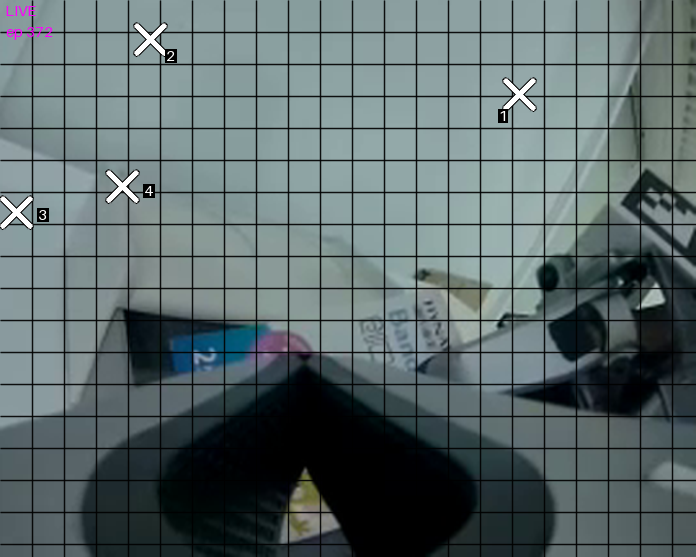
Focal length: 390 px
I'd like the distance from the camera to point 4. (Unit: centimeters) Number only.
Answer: 22.2
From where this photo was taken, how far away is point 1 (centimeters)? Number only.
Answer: 99.5
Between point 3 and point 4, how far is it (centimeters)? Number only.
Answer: 14.1
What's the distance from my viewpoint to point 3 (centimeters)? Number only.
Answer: 26.2
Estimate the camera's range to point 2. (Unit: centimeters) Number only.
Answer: 39.2
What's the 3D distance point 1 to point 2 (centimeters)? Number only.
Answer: 99.3
